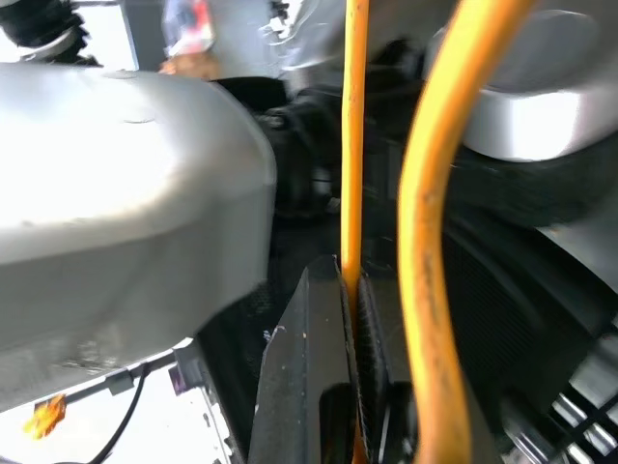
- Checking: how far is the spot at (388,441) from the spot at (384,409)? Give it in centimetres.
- 0.7 centimetres
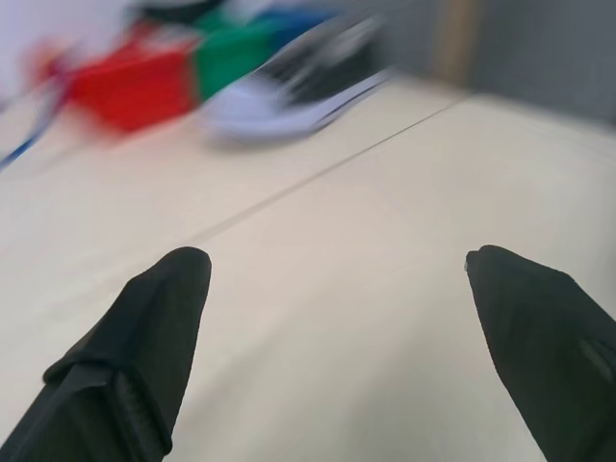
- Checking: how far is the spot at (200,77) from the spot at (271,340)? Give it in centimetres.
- 36.5 centimetres
